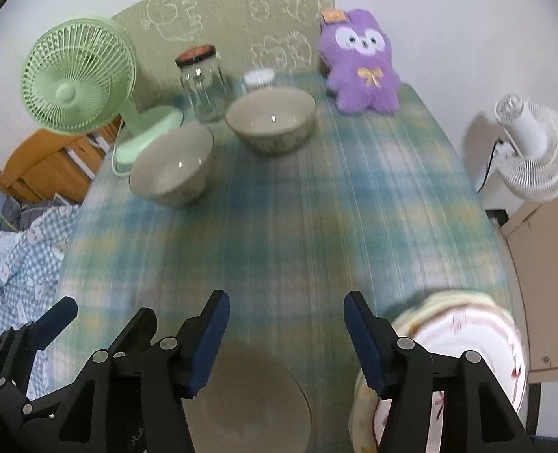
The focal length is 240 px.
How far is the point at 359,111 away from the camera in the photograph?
37.4 centimetres

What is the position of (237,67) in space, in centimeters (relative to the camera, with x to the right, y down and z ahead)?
(-9.1, -34.7, 44.2)

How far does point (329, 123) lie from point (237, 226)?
232 mm

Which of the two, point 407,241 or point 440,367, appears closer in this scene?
point 440,367

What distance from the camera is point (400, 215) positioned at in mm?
275

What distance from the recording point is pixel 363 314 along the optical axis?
0.300 ft

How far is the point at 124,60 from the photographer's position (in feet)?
0.755

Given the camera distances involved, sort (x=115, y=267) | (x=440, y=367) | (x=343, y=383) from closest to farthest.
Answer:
(x=440, y=367) < (x=343, y=383) < (x=115, y=267)

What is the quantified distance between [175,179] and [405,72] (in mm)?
539

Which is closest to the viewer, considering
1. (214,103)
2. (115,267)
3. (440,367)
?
(440,367)

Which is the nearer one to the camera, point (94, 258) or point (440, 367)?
point (440, 367)

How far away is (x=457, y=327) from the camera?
160mm

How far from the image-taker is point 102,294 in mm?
272

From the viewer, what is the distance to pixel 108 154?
1.441ft

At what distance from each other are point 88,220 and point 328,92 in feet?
1.713

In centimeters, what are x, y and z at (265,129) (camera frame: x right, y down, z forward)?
(-2.1, -14.7, 34.8)

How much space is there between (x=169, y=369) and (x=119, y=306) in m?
0.275

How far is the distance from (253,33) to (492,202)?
4.081ft

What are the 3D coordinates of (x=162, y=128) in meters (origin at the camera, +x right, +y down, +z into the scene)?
(-0.231, -0.195, 0.413)

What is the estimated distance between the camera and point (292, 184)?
318 millimetres

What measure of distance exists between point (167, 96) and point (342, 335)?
23.86 inches

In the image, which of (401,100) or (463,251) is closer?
(463,251)

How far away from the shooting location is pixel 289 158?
34.3 centimetres
